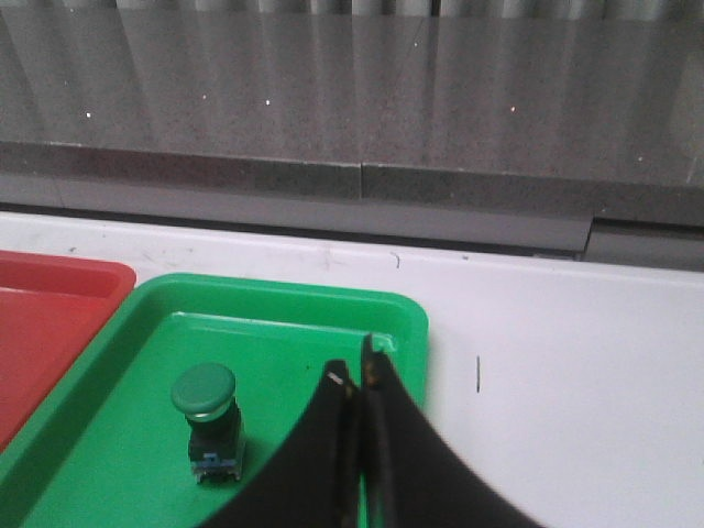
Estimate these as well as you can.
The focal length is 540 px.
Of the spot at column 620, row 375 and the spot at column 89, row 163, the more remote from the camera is the spot at column 89, row 163.
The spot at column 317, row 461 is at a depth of 3in.
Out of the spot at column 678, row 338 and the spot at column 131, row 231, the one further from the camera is the spot at column 131, row 231.
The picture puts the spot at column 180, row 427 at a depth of 15in.
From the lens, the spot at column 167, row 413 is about 16in away.
